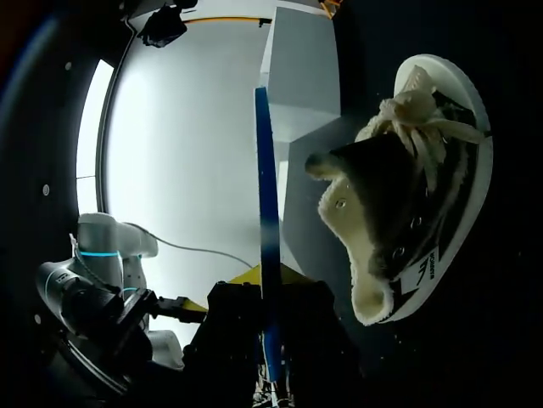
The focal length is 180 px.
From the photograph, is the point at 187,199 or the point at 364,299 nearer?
the point at 364,299

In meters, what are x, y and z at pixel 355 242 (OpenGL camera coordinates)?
(0.074, -0.036, -0.145)

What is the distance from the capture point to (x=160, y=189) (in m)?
1.40

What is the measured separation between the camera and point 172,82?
1197 mm

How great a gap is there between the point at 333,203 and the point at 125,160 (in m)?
1.93

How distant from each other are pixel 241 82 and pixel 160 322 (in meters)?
2.60

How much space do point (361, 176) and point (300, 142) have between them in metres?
0.49

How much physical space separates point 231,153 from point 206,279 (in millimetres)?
1224

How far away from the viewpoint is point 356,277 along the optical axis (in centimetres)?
16.0

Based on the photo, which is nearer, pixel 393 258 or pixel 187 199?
pixel 393 258

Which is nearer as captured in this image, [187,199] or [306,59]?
[306,59]

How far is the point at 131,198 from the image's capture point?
53.95 inches

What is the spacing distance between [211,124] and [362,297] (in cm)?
154.1

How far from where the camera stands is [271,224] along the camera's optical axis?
0.250ft

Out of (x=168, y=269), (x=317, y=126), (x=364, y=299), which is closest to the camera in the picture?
(x=364, y=299)

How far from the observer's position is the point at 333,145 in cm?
32.5

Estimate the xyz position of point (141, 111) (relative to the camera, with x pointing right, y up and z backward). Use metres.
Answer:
(-1.264, 0.866, -1.213)

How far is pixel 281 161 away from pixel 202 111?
819 millimetres

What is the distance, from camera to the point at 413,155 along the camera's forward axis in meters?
0.07

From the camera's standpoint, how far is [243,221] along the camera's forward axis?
1572mm

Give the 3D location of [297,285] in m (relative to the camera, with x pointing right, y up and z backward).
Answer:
(0.012, -0.041, -0.081)

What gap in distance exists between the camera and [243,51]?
3.950 ft

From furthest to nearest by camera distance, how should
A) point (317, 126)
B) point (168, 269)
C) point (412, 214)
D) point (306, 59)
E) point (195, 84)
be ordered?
point (168, 269) > point (195, 84) > point (317, 126) > point (306, 59) > point (412, 214)
